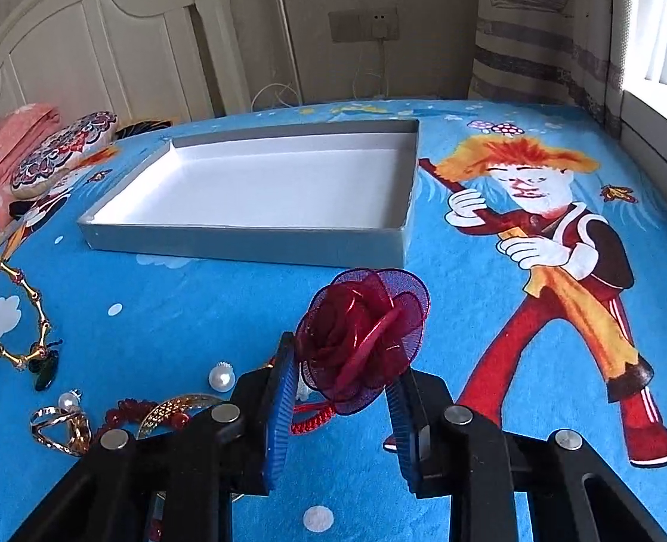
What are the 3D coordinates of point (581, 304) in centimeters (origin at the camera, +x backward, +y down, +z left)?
(-18.2, 2.1, -14.7)

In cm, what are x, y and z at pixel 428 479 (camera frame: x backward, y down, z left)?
(-6.2, 4.1, -1.8)

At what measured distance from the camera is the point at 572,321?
176mm

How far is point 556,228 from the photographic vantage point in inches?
9.16

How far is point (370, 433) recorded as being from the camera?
156mm

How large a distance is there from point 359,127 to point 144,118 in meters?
1.03

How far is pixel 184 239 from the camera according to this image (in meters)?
0.26

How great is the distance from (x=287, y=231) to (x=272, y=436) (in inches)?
6.56

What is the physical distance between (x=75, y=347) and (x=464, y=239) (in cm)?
28.9

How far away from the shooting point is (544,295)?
0.19 metres

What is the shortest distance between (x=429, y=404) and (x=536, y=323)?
0.14 metres

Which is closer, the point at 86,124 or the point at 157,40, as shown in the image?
the point at 86,124

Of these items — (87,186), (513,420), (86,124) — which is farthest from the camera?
(86,124)

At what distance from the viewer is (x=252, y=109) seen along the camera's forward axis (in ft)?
3.29

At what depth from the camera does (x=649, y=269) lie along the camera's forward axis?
18.7 cm

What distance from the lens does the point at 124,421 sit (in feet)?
0.54

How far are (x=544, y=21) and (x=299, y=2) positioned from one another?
2.054ft

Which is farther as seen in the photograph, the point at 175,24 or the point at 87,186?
the point at 175,24

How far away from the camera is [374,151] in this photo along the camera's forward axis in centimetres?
34.5

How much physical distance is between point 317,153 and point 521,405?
0.978 ft

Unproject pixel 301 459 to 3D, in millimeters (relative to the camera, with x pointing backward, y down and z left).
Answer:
(-151, 86, 15)

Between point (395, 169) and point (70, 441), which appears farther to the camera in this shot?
point (395, 169)

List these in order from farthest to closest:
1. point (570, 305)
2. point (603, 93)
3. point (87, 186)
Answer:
point (87, 186) → point (603, 93) → point (570, 305)
